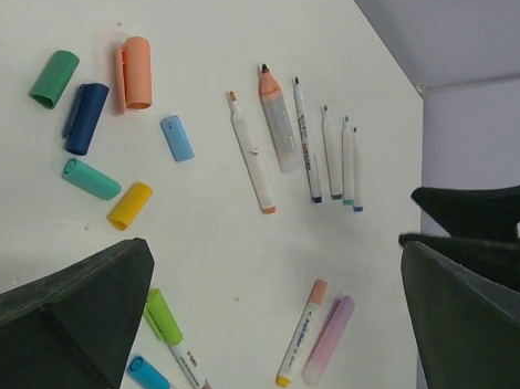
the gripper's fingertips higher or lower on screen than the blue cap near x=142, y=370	higher
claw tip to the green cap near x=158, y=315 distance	15.9 centimetres
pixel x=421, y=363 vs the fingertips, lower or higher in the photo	lower
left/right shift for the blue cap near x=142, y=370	8.5 centimetres to the left
